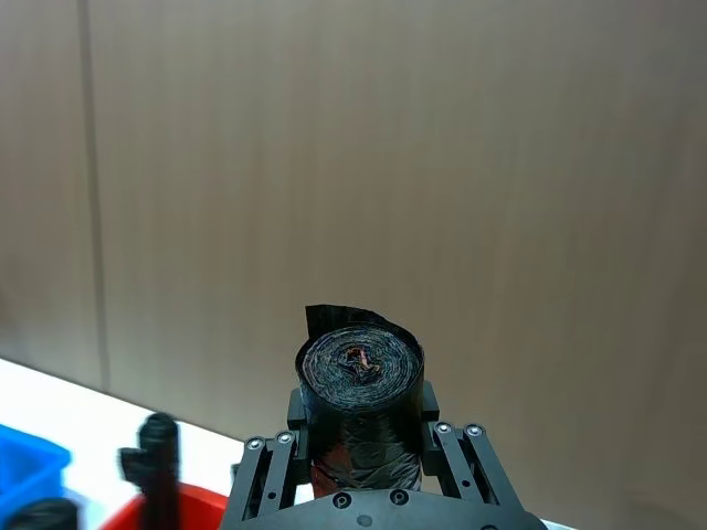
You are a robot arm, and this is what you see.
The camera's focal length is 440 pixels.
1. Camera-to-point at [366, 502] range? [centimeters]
10.5 centimetres
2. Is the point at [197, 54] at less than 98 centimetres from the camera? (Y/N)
Y
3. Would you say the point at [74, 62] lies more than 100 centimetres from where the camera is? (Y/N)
N
